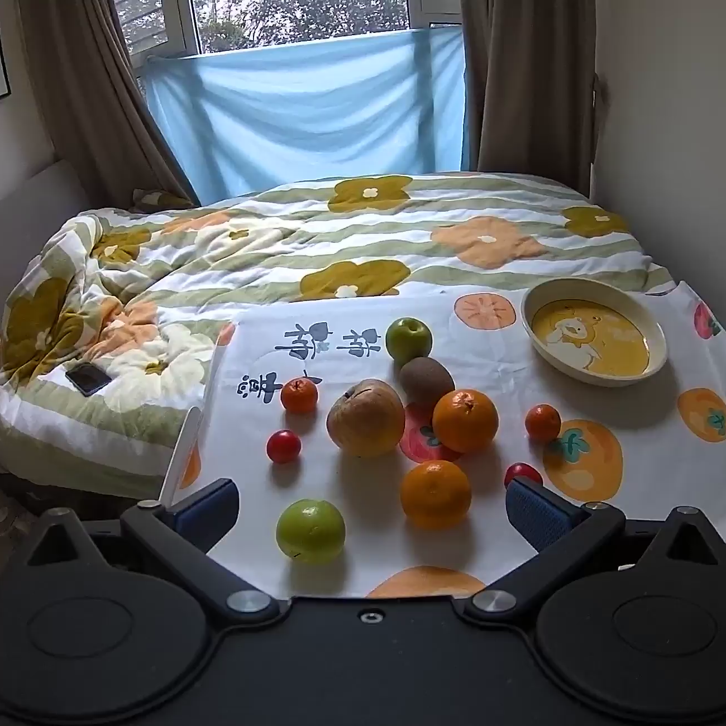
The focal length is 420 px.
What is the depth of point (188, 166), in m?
1.515
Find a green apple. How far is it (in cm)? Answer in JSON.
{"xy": [310, 531], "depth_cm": 30.4}
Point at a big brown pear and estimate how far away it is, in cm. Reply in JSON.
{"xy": [366, 418], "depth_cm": 35.1}
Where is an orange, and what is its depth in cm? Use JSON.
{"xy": [436, 495], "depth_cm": 31.8}
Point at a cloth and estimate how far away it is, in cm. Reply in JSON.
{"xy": [658, 475], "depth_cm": 34.2}
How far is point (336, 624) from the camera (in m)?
0.058
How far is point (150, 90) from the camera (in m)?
1.222
